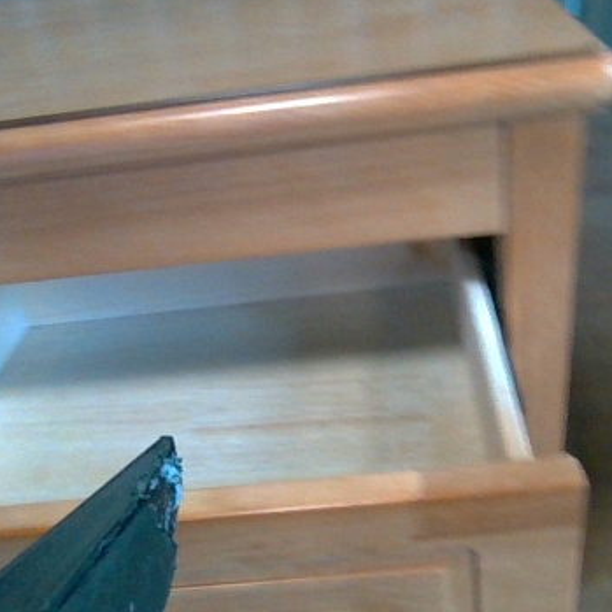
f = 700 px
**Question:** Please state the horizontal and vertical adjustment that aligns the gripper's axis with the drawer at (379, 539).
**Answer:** 0.2 centimetres to the left, then 13.0 centimetres down

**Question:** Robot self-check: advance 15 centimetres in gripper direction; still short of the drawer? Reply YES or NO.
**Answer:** NO

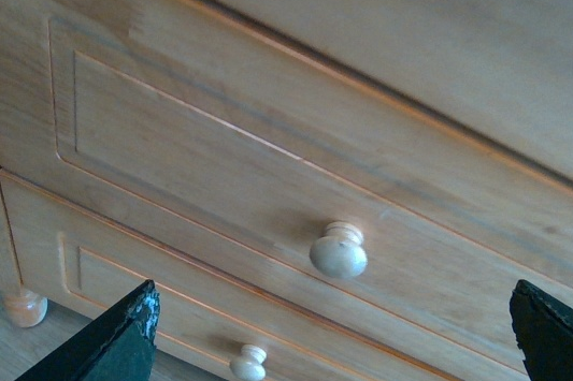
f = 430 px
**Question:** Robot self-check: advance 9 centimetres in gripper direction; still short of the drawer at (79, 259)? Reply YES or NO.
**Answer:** YES

